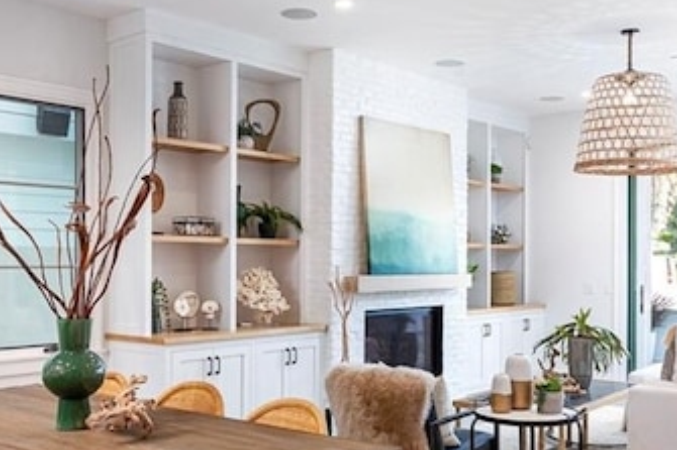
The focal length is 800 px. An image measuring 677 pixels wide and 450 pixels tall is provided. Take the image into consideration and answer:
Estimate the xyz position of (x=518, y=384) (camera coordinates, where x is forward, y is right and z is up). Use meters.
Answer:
(4.05, 0.91, -0.81)

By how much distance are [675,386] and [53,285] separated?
12.3 feet

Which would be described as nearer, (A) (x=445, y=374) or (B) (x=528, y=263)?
(A) (x=445, y=374)

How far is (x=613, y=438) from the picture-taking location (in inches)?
230

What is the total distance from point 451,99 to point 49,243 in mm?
3815

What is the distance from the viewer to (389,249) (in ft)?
21.0

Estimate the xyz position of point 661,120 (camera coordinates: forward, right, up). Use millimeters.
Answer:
(4910, 1958, 632)

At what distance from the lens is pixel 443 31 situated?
5.56 metres

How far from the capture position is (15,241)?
488cm

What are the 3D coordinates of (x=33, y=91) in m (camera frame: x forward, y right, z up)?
(4.94, -1.85, 0.81)

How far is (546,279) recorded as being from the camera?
8.70 m

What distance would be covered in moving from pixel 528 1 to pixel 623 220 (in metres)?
4.01

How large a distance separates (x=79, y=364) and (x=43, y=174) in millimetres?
2654

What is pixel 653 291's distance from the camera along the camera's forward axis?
8.76 metres

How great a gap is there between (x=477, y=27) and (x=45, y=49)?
2.78m

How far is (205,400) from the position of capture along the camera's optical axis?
3.49 metres

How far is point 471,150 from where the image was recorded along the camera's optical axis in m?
8.36

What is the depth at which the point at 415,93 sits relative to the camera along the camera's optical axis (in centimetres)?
686

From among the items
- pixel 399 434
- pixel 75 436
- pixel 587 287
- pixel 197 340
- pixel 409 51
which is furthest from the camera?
pixel 587 287

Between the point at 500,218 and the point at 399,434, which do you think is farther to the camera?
the point at 500,218

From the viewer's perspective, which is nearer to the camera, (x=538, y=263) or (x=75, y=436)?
(x=75, y=436)

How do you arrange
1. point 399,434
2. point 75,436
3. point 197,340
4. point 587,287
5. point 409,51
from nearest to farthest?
point 75,436, point 399,434, point 197,340, point 409,51, point 587,287

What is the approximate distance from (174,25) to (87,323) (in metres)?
2.96
